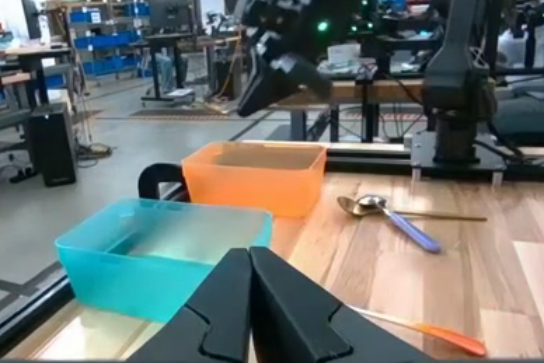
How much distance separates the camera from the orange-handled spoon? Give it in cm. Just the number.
33.6
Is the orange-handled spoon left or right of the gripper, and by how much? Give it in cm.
right by 18.3
